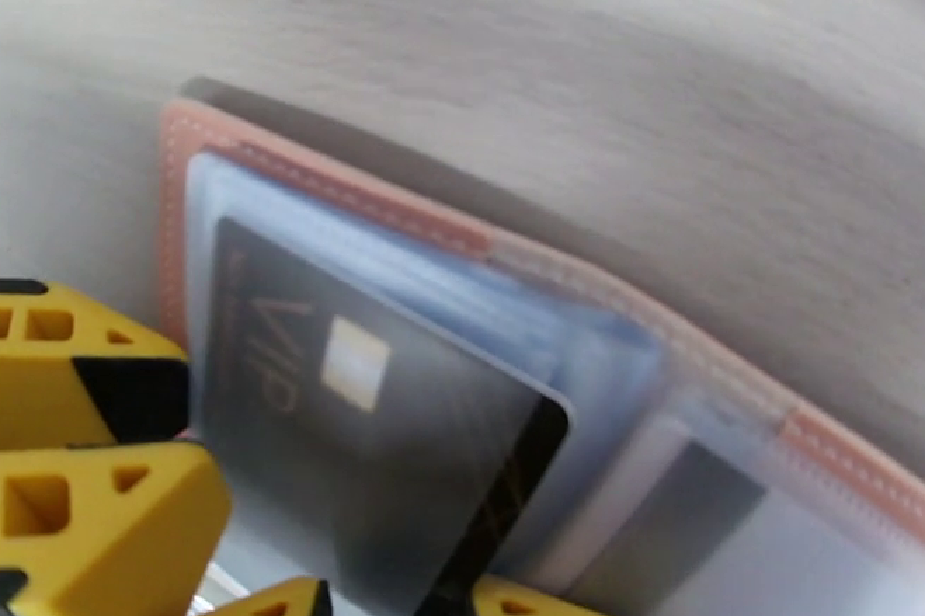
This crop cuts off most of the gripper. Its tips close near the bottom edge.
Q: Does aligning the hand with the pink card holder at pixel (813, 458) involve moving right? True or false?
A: true
